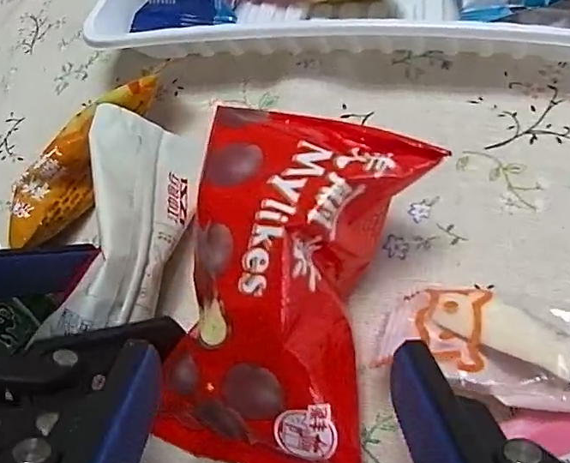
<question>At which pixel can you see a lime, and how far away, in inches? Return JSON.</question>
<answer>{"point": null, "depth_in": null}</answer>
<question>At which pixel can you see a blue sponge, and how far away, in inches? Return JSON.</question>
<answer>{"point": null, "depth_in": null}</answer>
